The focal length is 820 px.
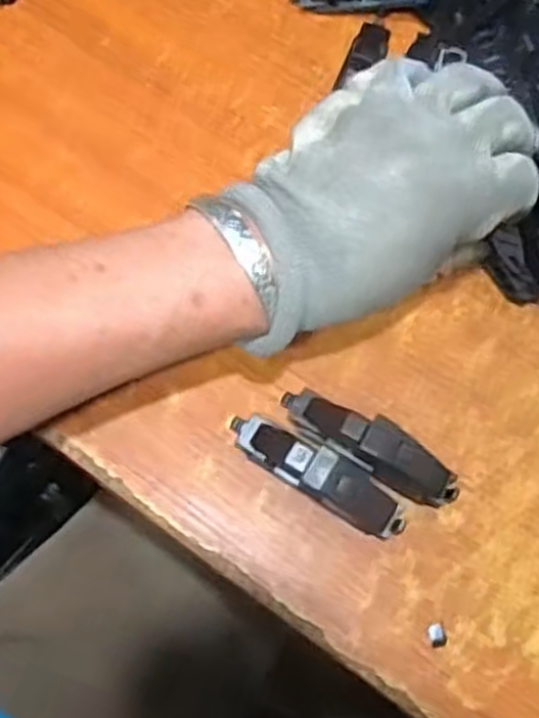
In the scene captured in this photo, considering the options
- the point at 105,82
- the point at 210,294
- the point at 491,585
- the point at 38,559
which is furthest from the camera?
the point at 38,559

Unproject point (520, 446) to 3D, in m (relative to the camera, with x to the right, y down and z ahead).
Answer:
(0.112, 0.039, 0.379)

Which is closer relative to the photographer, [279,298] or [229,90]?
[279,298]

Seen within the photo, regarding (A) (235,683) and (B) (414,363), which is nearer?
(B) (414,363)

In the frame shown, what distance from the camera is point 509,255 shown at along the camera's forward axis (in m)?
0.386

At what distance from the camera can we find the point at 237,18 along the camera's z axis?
44.1cm

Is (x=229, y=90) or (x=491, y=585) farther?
(x=229, y=90)

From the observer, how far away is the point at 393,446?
35.2cm

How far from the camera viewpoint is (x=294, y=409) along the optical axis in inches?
14.48

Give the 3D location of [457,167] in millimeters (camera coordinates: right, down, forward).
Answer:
(73, -75, 319)

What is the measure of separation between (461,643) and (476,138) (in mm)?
205

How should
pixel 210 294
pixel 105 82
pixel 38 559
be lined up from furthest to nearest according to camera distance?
1. pixel 38 559
2. pixel 105 82
3. pixel 210 294

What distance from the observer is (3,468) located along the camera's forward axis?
0.749 m

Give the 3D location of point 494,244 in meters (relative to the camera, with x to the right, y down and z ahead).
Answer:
(0.105, -0.054, 0.386)

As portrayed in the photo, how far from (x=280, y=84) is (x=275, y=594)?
0.846ft

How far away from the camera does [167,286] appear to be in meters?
0.307

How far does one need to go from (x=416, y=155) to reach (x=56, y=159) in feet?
0.625

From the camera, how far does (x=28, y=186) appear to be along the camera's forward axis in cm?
40.1

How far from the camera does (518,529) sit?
368 millimetres

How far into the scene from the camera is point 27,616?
1.457ft

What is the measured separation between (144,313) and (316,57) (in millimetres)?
211

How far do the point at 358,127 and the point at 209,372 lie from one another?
0.129 meters

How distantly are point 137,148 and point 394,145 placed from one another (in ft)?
0.502
